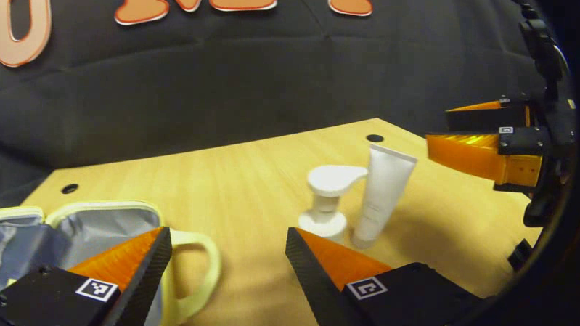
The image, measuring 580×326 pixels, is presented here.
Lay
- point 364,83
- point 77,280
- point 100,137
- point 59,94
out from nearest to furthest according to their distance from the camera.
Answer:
point 77,280, point 59,94, point 100,137, point 364,83

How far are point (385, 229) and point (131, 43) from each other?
664 millimetres

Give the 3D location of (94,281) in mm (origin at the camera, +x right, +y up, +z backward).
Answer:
(-70, -59, -57)

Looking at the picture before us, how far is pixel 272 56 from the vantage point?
0.519 metres

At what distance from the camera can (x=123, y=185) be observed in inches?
18.09

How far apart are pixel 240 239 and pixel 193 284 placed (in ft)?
0.384

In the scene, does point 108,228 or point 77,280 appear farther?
point 108,228

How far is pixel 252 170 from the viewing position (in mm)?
545

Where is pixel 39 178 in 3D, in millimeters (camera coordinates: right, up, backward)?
(-835, -110, -447)

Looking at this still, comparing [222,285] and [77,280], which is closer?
[77,280]

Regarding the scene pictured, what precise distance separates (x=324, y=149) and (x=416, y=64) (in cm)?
56.0

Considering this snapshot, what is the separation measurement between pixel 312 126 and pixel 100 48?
637 millimetres

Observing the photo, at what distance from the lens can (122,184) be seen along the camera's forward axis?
46.2 cm

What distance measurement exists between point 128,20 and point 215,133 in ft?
1.336

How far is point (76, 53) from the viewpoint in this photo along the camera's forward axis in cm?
30.6

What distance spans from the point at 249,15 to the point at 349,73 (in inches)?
13.73

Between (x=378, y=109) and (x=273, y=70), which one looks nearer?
(x=273, y=70)

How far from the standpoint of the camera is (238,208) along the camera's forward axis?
0.426 metres

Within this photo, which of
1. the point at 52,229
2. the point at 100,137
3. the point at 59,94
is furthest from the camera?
the point at 100,137

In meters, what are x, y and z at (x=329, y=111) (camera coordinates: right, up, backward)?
(0.128, 0.174, -0.695)

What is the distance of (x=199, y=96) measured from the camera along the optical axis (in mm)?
520

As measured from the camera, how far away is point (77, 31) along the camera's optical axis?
273 millimetres

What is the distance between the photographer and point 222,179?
0.507 m
